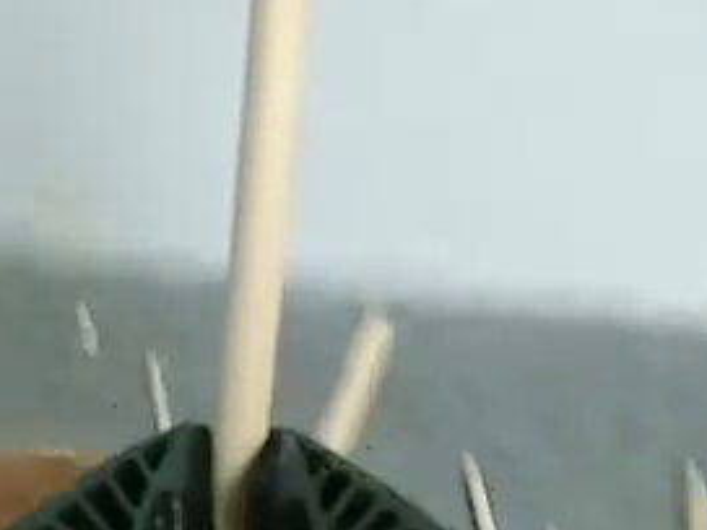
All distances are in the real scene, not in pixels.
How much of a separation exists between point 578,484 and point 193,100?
0.732 feet

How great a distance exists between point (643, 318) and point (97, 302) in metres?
0.250

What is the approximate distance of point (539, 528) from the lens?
1.476ft

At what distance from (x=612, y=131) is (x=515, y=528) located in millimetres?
165

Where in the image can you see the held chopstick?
[276, 9]

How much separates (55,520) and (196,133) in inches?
16.09

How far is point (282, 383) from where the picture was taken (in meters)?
0.500

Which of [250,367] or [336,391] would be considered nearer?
[250,367]

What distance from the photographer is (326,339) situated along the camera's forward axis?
52.0 cm

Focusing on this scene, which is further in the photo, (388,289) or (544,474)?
(388,289)

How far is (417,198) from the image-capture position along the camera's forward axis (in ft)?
1.685

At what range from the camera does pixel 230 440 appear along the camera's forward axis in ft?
0.420

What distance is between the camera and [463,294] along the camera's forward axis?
1.792 feet

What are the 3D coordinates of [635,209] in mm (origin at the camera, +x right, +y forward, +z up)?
(120, 505, 24)

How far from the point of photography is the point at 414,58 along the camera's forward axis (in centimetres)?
47.0

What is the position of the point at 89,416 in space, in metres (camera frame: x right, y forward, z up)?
(-0.109, 0.480, -0.063)

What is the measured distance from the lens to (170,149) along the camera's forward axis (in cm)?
51.1

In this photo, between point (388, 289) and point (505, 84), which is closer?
point (505, 84)
